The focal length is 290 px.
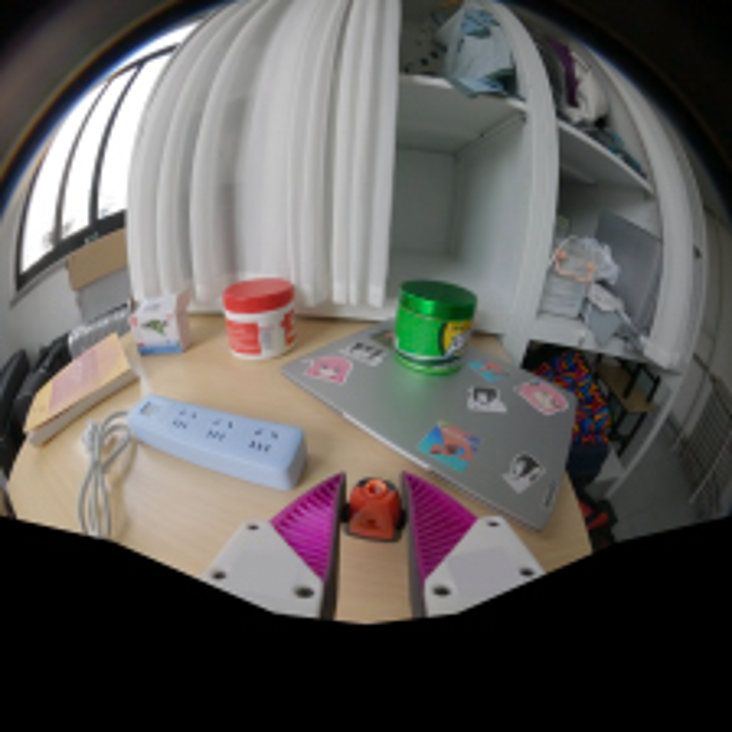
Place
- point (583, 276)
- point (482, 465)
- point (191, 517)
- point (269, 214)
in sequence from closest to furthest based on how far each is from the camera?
point (191, 517)
point (482, 465)
point (269, 214)
point (583, 276)

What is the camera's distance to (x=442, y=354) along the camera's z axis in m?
0.305

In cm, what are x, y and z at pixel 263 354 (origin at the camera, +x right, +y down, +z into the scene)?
(-13.3, -1.4, 35.2)

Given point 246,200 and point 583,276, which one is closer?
point 246,200

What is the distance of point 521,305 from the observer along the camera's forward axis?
1.405ft

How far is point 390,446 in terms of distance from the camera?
233 millimetres

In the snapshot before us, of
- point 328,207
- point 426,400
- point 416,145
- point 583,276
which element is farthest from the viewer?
point 416,145

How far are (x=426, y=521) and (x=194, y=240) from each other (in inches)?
17.97

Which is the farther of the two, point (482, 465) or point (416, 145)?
point (416, 145)

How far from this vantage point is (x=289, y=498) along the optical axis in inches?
7.69

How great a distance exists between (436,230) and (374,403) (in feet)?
2.932

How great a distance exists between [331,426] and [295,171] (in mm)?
316

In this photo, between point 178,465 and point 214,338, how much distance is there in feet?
0.851

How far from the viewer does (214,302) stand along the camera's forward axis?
0.441 meters

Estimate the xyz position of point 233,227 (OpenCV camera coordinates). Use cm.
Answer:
(-21.5, -22.4, 38.7)

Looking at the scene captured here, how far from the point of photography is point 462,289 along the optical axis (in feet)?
1.067

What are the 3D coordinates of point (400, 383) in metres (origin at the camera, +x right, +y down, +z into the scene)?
(0.036, 0.020, 0.303)

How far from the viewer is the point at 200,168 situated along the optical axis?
0.294m

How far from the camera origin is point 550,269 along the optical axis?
0.406m

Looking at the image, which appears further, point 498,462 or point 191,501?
point 498,462

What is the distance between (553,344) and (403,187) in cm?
73.5

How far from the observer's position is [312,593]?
0.060m

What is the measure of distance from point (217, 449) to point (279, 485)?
2.20 inches
